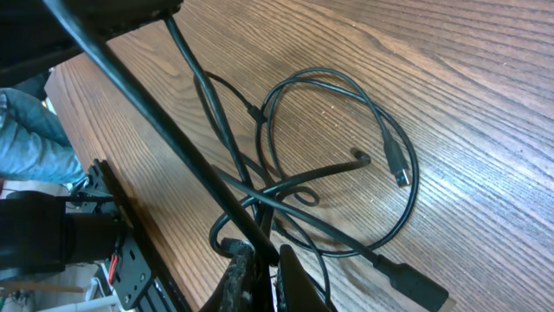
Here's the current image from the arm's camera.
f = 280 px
Prompt: Which one is more distant from the lens: the spot at pixel 77,87 or the spot at pixel 470,232?
Response: the spot at pixel 77,87

Prompt: I want the one farther from the camera, the spot at pixel 495,142 or the spot at pixel 376,91.
Response: the spot at pixel 376,91

Prompt: How far is the spot at pixel 470,232 from the spot at pixel 495,142?
Response: 0.070 metres

Prompt: i need the depth for the spot at pixel 436,258
Response: 0.216 metres

Prompt: I'd like the distance from the camera to the spot at pixel 386,211.
Response: 0.241 metres

Prompt: Measure the straight-line distance from the spot at pixel 436,258 to the spot at pixel 324,287.
Response: 0.099 metres

